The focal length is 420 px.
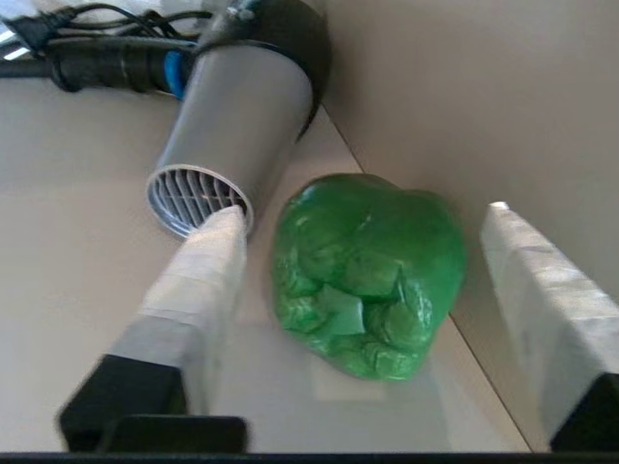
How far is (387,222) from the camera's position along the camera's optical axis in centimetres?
14.7

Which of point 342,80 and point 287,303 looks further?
point 342,80

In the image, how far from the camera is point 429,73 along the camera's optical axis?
0.612 feet

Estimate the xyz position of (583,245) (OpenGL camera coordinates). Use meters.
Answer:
(0.088, -0.004, -0.127)

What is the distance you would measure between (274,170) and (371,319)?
96mm

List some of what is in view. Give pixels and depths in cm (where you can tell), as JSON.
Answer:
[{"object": "glossy green bell pepper", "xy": [369, 276], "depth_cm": 14.0}, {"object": "grey hair dryer", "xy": [233, 128]}]

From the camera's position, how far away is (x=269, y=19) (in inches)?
9.56

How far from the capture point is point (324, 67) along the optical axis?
0.260 m

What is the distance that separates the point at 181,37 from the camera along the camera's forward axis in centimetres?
30.5

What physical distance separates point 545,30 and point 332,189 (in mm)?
88

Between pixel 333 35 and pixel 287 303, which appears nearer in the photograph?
pixel 287 303

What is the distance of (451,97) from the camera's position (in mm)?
175

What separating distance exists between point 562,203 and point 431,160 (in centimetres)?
7.3

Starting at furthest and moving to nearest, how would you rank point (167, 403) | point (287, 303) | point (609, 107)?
1. point (287, 303)
2. point (609, 107)
3. point (167, 403)

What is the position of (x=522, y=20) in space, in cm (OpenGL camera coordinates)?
(7.2, 7.1, -13.5)

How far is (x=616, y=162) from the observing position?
0.371 ft

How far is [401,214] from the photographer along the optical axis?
0.149 meters

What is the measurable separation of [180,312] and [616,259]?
0.122 meters
